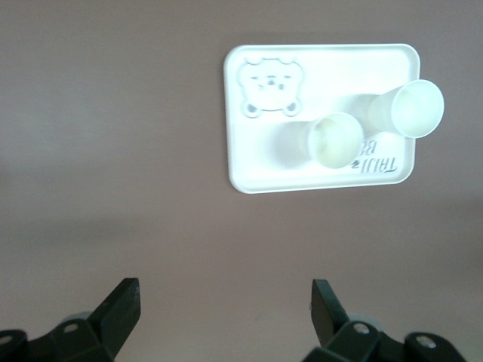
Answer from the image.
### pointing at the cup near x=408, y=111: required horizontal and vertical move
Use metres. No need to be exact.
0.26 meters right / 0.15 meters up

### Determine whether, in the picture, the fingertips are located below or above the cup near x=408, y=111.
below

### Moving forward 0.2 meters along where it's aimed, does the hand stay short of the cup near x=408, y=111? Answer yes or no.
yes

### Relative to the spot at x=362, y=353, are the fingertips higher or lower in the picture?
higher

